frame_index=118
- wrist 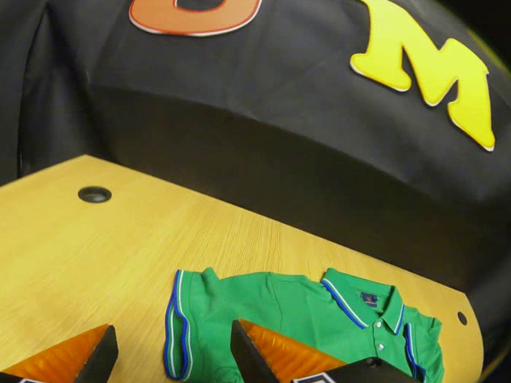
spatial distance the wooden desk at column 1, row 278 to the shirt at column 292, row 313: 12.7 in
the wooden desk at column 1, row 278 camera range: 4.2 in
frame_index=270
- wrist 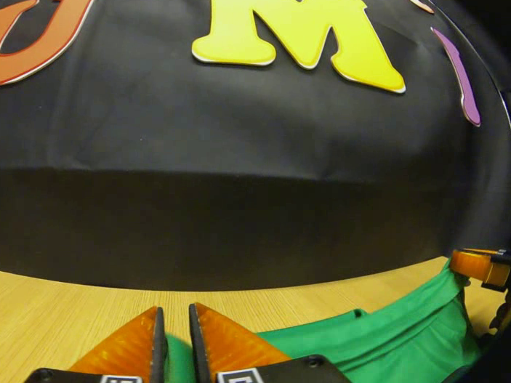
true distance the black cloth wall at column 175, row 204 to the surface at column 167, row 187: 0.9 in
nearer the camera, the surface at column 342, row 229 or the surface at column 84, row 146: the surface at column 84, row 146
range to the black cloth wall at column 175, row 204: 8.8 in
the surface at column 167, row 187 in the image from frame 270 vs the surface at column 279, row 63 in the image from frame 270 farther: the surface at column 279, row 63 in the image from frame 270
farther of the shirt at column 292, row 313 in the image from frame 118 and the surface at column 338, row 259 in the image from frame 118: the surface at column 338, row 259 in the image from frame 118
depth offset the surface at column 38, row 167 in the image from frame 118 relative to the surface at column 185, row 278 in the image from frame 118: 5.7 in
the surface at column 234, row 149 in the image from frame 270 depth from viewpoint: 9.2 in
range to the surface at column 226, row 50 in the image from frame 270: 9.4 in
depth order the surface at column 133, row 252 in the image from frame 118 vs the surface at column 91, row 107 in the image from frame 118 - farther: the surface at column 91, row 107 in the image from frame 118
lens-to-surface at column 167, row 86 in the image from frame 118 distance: 13.3 in
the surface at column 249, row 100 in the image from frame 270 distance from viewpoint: 9.5 in
